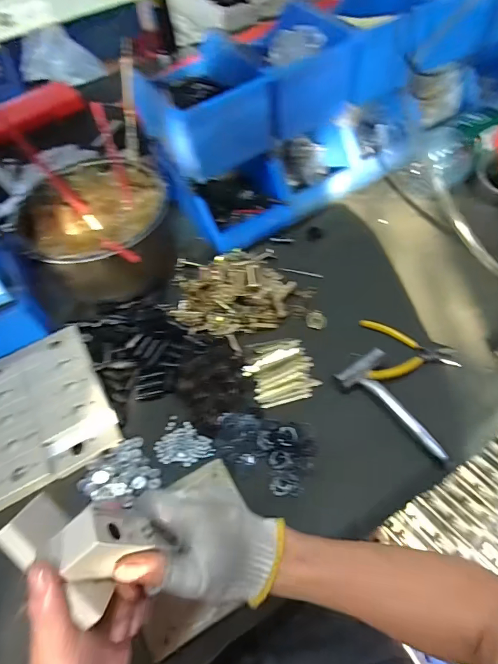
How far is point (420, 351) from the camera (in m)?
0.556
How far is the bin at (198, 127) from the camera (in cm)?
62.0
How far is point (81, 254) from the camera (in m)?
0.604
